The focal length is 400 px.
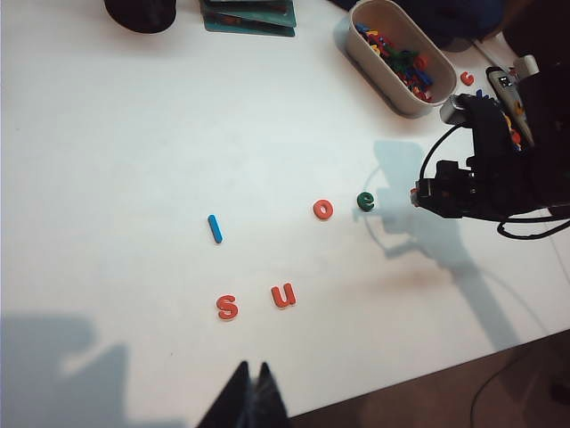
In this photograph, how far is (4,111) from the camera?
409 mm

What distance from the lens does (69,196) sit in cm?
40.2

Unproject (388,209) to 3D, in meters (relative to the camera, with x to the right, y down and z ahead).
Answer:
(0.126, -0.008, 0.531)

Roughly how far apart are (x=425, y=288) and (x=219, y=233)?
0.264m

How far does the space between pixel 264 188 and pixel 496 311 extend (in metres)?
0.343

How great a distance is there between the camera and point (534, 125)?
334 mm

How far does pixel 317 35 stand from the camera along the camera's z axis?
60.1 cm

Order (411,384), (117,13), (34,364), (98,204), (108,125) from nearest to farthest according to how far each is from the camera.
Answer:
(34,364), (98,204), (108,125), (117,13), (411,384)

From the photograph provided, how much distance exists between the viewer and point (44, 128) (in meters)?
0.417

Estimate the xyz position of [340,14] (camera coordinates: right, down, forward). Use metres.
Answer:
(0.075, -0.313, 0.634)

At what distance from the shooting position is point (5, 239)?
14.57 inches

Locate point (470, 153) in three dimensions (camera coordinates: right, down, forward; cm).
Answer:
(27.3, -9.4, 62.3)

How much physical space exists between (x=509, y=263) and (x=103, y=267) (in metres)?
0.518

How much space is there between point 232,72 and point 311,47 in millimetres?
137

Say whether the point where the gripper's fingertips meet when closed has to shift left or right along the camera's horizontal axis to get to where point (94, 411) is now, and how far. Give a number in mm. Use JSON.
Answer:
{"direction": "left", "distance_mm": 160}

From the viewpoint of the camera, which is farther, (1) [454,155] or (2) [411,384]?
(2) [411,384]

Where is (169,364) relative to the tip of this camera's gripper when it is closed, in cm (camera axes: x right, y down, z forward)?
(-10.5, 10.1, 28.4)

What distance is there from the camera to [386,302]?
0.480m

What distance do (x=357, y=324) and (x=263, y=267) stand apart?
12.5 centimetres

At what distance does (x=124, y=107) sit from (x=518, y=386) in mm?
1522

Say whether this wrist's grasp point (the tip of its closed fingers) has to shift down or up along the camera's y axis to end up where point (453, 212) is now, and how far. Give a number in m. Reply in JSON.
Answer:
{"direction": "up", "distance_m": 0.040}

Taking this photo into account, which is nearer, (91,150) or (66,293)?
(66,293)

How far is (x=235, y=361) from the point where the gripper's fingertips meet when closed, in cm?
32.6

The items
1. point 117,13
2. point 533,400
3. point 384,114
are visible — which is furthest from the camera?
point 533,400

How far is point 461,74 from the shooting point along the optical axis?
68.3 cm

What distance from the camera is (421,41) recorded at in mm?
612

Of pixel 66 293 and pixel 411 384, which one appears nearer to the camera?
pixel 66 293
